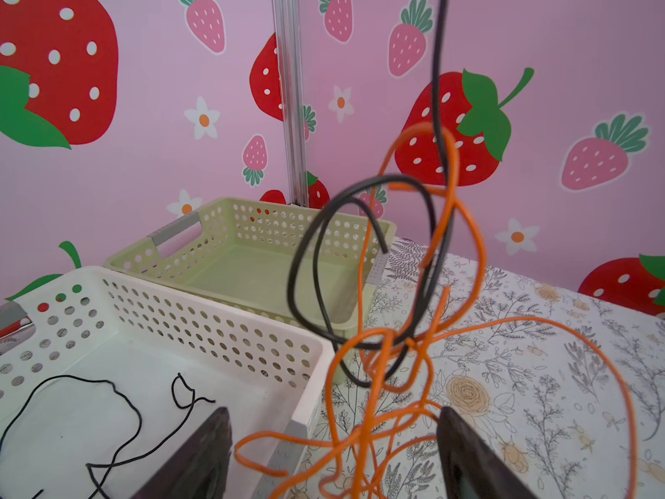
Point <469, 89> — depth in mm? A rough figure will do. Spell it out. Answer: Four hundred twenty-seven millimetres
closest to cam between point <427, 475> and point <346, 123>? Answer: Point <427, 475>
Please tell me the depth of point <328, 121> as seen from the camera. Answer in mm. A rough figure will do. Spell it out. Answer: Six hundred millimetres
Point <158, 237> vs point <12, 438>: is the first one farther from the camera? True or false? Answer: True
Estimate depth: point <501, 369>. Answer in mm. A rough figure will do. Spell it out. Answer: Two hundred eighty-four millimetres
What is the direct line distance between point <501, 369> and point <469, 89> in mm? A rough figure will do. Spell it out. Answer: Three hundred seventy-two millimetres
